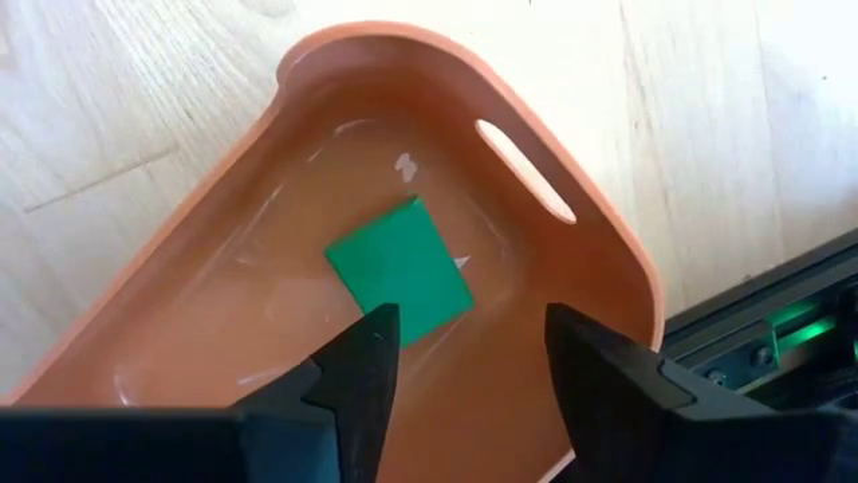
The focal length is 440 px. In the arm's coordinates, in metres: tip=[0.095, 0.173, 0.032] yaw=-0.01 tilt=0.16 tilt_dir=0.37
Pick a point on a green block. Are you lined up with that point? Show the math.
Green block: pixel (392, 260)
Going straight down, the gripper lands at: (450, 270)
Error right in the picture ≈ -0.018 m
Error up in the picture ≈ 0.004 m
Picture right, in the arm's axes = (cos(yaw), sin(yaw)) = (cos(-0.01), sin(-0.01)) = (1.000, -0.010)
Picture up, in the arm's axes = (-sin(yaw), cos(yaw)) = (0.010, 1.000)
Move = error right × picture right + error up × picture up = -0.018 × (1.000, -0.010) + 0.004 × (0.010, 1.000) = (-0.018, 0.004) m
Goal = tip + move = (0.095, 0.173) + (-0.018, 0.004) = (0.077, 0.177) m
Distance to move = √((-0.018)² + 0.004²) = 0.018 m
Lined up (within 0.02 m)? 0.018 < 0.02, so yes
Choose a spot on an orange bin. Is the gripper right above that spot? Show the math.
Orange bin: pixel (228, 301)
Going straight down, the gripper lands at: (450, 270)
Error right in the picture ≈ -0.070 m
Error up in the picture ≈ -0.009 m
Picture right, in the arm's axes = (cos(yaw), sin(yaw)) = (cos(-0.01), sin(-0.01)) = (1.000, -0.010)
Picture up, in the arm's axes = (-sin(yaw), cos(yaw)) = (0.010, 1.000)
Move = error right × picture right + error up × picture up = -0.070 × (1.000, -0.010) + (-0.009) × (0.010, 1.000) = (-0.070, -0.008) m
Goal = tip + move = (0.095, 0.173) + (-0.070, -0.008) = (0.025, 0.165) m
Distance to move = √((-0.070)² + (-0.008)²) = 0.070 m
Lined up (within 0.02 m)? 0.070 ≥ 0.02, so no
